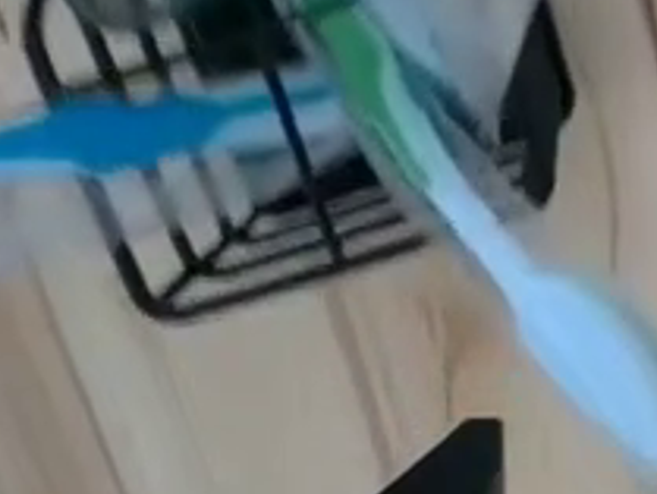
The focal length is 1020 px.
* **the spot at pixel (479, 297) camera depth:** 27.2 cm
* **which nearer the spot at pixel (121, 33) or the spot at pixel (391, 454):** the spot at pixel (121, 33)
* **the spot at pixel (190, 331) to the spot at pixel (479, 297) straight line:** 8.1 cm
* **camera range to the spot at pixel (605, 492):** 27.9 cm
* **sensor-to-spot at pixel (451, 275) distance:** 27.2 cm
